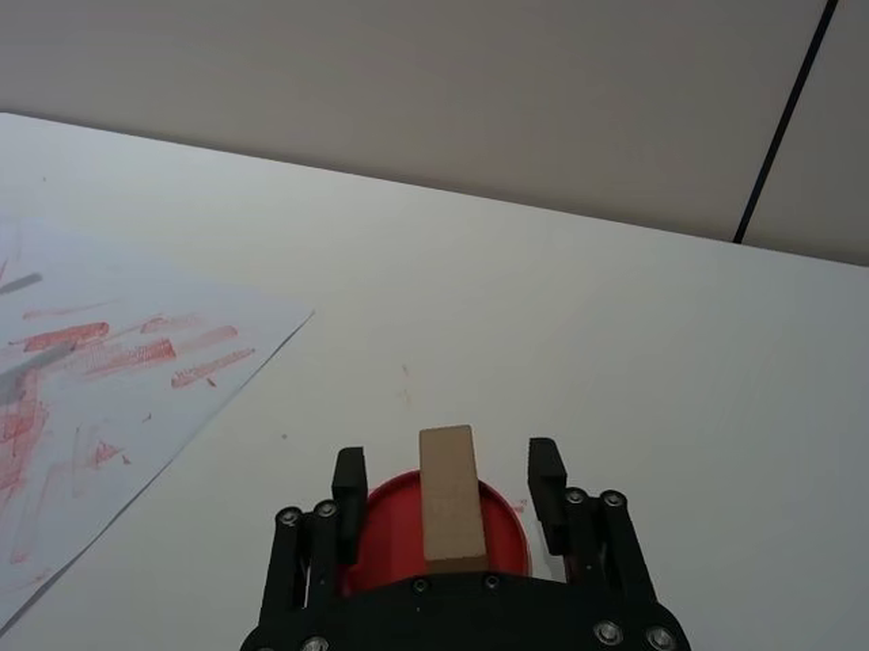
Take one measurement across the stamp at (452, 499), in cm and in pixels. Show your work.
Physical size ~ 1.6 cm
Edges: (422, 502), (479, 497)
Apparent size = sqrt((479 - 422)**2 + (502 - 497)**2) = 57 px
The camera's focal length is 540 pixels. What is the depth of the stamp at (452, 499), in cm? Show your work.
Depth = focal length * physical size / apparent size = 540 * 1.6 / 57 = 15.2 cm
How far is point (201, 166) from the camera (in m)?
0.438
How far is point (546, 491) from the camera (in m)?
0.156
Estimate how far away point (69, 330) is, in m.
0.293
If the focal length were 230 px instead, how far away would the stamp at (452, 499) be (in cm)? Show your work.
Depth = focal length * physical size / apparent size = 230 * 1.6 / 57 = 6.5 cm
